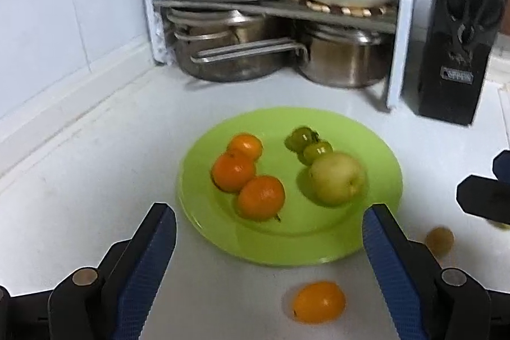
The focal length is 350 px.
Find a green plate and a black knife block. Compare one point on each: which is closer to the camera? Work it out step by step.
Green plate: pixel (308, 231), depth ≈ 29.0 cm
Black knife block: pixel (468, 13), depth ≈ 33.6 cm
Depths: 29.0 < 33.6
Closer to the camera: green plate
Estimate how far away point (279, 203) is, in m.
0.29
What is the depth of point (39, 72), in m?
0.40
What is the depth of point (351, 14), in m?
0.41
